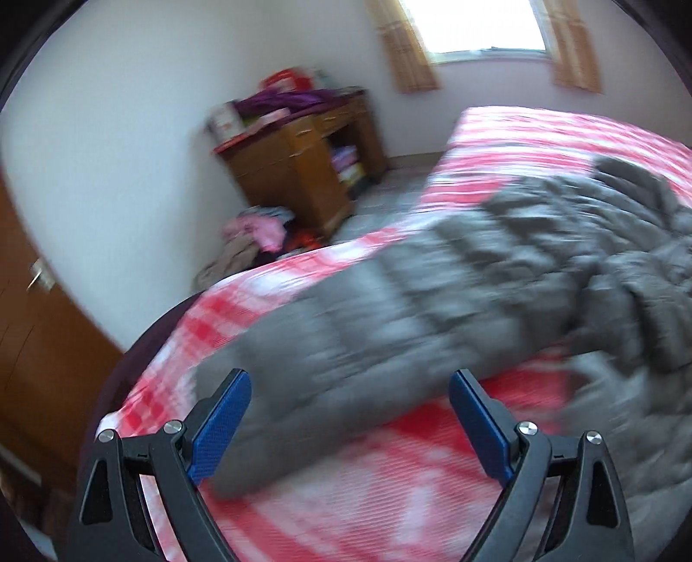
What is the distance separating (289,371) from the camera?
0.176 m

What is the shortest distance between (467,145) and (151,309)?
1.571 metres

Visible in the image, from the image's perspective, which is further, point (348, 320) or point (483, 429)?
point (348, 320)

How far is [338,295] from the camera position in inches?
8.53

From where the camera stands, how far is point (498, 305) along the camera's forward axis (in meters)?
0.172

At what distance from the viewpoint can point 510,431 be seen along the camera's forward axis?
0.206ft

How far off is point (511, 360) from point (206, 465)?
7.10 inches

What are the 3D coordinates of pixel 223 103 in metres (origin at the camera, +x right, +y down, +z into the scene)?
(-0.757, -1.185, 1.167)

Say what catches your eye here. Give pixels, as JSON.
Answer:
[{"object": "wooden door", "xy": [39, 337]}]

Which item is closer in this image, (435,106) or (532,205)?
(532,205)

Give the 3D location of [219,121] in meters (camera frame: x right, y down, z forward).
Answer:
(-0.752, -1.028, 1.171)

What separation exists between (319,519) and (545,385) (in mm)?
171

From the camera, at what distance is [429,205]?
36.3cm

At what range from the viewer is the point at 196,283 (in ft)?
4.508

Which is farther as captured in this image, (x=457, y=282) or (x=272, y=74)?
(x=272, y=74)

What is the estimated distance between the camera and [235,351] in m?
0.208

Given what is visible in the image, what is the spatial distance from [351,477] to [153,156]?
1648mm

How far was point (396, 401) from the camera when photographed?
0.501 ft
